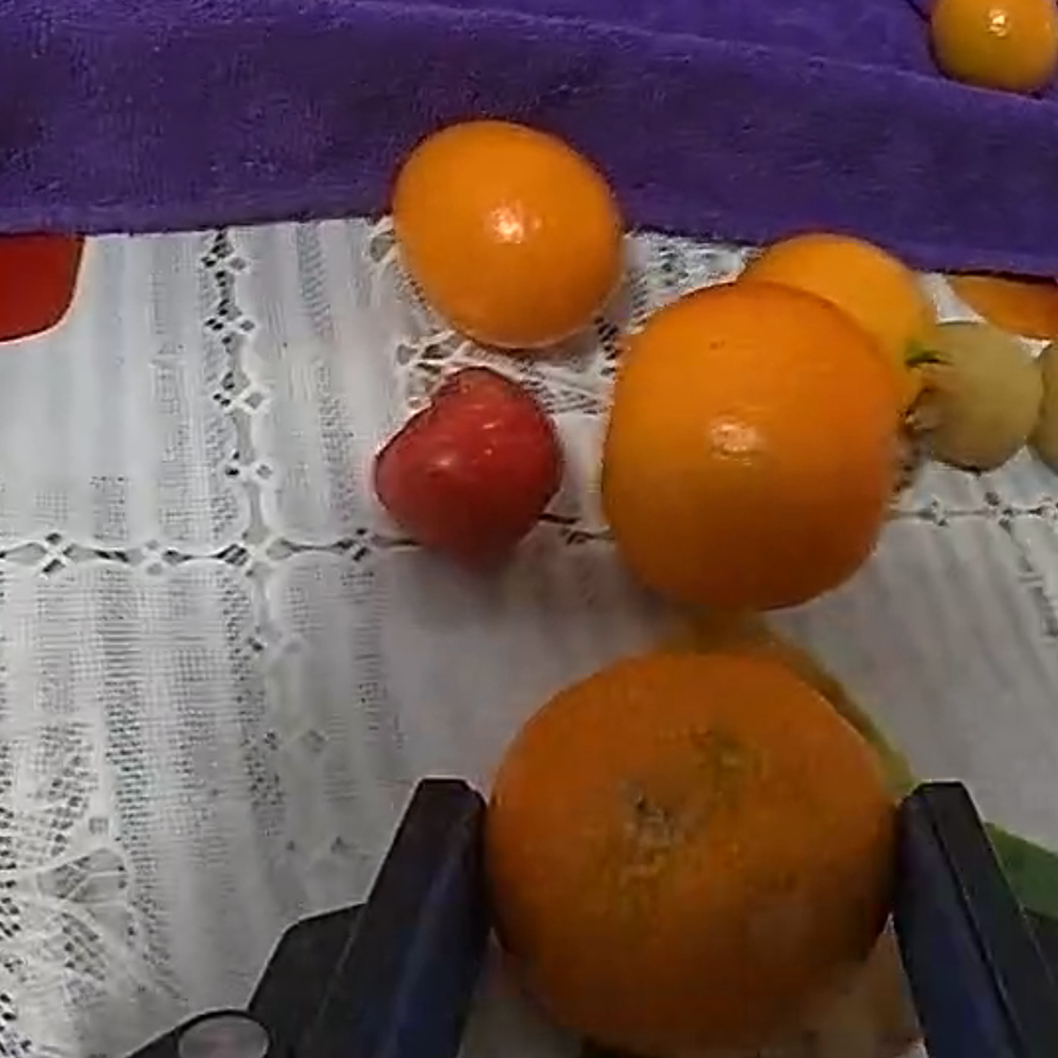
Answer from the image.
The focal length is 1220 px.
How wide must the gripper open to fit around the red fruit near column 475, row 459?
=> Approximately 0.021m
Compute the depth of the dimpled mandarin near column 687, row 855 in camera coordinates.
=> Approximately 0.105m
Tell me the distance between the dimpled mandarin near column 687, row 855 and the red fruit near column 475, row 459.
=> Approximately 0.060m
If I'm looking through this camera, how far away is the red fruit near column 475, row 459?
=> Approximately 0.145m
